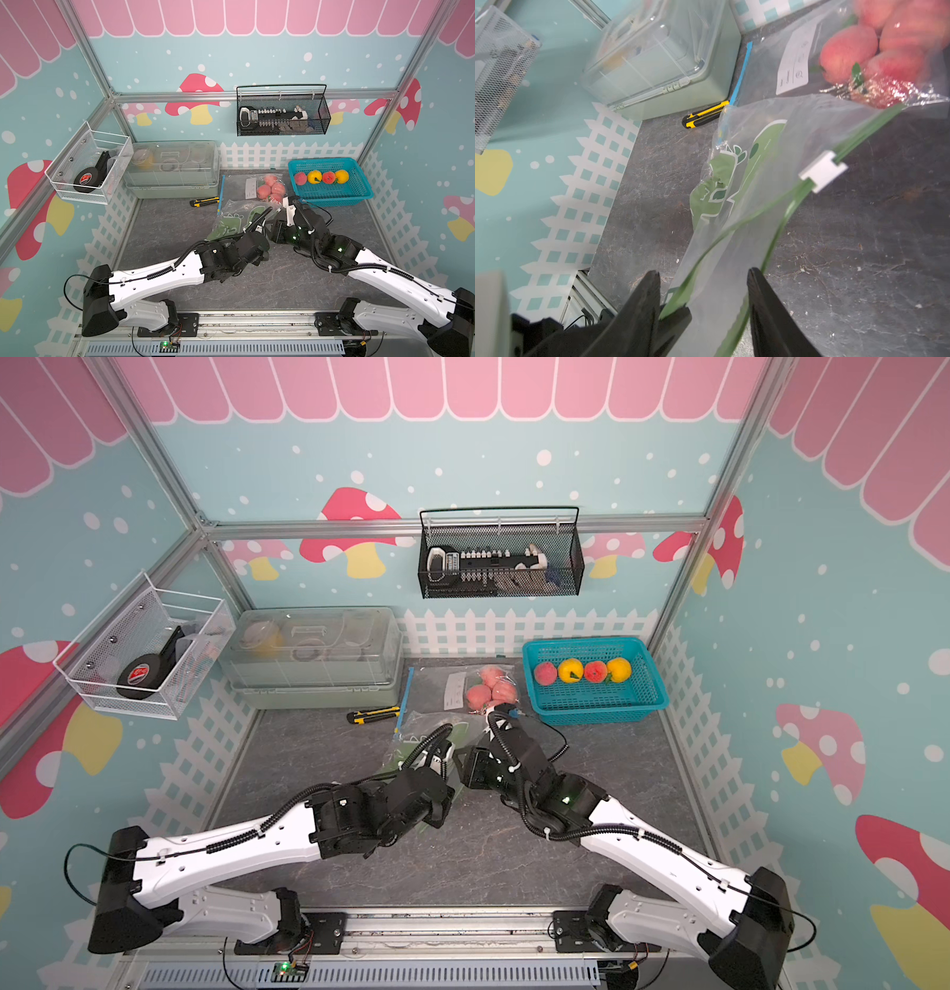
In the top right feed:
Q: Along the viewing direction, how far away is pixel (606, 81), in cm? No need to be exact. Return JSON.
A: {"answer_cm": 50}
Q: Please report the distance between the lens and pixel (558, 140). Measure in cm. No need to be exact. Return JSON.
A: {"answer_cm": 56}
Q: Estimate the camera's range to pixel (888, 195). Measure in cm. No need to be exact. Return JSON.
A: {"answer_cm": 26}
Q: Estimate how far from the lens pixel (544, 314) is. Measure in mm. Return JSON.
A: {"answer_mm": 565}
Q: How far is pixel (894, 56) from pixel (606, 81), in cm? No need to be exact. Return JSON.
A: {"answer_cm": 57}
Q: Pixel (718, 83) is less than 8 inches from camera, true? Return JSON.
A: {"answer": false}
